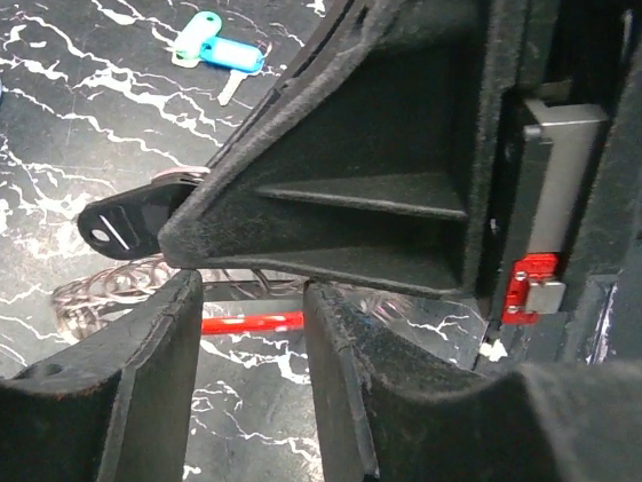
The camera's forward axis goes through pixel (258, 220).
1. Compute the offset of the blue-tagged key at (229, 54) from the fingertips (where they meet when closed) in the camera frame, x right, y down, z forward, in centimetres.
(-2.0, -14.2, 22.0)
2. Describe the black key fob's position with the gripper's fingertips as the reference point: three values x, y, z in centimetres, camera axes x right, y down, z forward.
(-3.7, -1.7, -0.9)
